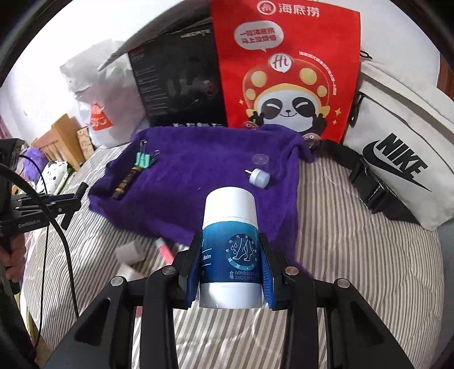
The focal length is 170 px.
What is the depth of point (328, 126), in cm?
26.2
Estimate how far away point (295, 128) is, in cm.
28.3
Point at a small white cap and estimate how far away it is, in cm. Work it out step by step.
Position in the image: (227, 204)
Edges: (205, 207), (255, 208)
Span in pixels = sqrt((255 - 205)**2 + (208 - 207)**2) = 50 px
Actual span ~ 3.3 cm
Depth = focal length * actual span / span in pixels = 170 * 3.3 / 50 = 11.2 cm
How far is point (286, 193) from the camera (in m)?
0.22
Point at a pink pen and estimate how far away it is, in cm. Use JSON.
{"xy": [159, 243], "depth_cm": 19.7}
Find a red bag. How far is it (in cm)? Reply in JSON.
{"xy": [289, 60], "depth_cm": 20.0}
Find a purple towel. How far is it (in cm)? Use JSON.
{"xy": [199, 160], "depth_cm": 30.3}
